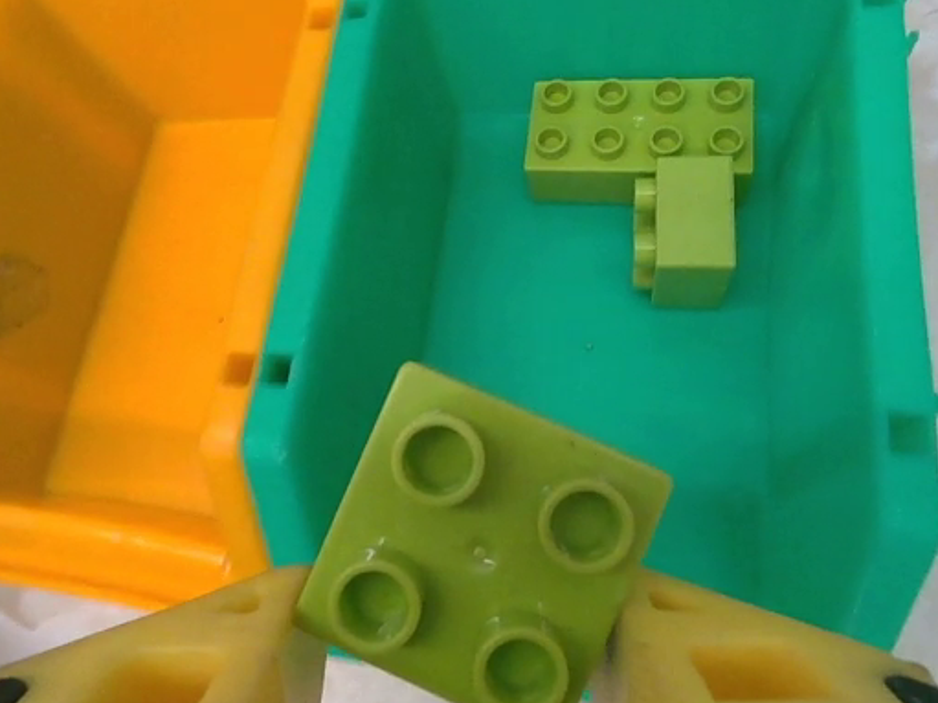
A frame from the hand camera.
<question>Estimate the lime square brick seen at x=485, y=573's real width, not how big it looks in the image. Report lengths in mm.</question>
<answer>32 millimetres</answer>
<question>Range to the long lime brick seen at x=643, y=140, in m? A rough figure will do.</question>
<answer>0.21 metres</answer>
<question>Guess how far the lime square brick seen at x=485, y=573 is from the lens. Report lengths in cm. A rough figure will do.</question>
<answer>8 centimetres</answer>
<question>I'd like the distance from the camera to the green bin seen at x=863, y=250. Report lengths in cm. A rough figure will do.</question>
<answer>13 centimetres</answer>
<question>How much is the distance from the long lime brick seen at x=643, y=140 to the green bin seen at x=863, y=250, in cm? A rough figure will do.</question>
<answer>9 centimetres</answer>
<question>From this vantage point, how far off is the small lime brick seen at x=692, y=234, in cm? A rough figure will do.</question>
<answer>18 centimetres</answer>
